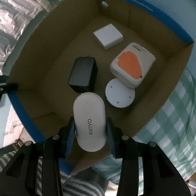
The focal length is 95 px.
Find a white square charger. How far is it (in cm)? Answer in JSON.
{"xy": [108, 36], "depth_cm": 16.9}
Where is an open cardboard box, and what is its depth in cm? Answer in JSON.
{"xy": [36, 61], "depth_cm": 18.1}
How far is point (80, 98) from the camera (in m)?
0.101
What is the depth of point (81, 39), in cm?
21.0
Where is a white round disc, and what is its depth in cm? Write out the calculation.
Pixel: (119, 92)
Edges: (112, 105), (125, 84)
Size in pixels = sqrt((125 - 112)^2 + (105 - 84)^2) = 25 px
True size: about 4.4 cm
Depth = focal length * true size / size in pixels = 95 * 4.4 / 25 = 16.7 cm
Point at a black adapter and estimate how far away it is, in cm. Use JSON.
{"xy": [83, 74], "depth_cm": 16.1}
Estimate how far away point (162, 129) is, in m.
0.173
